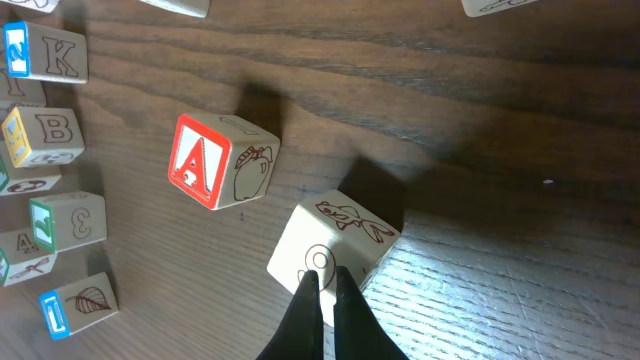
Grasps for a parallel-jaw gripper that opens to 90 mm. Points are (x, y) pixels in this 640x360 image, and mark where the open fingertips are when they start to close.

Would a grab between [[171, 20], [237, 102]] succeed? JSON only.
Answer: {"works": false, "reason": "finger_hits_object"}

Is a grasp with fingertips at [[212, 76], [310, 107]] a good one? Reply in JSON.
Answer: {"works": false, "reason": "slips"}

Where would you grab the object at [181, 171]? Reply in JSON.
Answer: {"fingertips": [[223, 233], [248, 65]]}

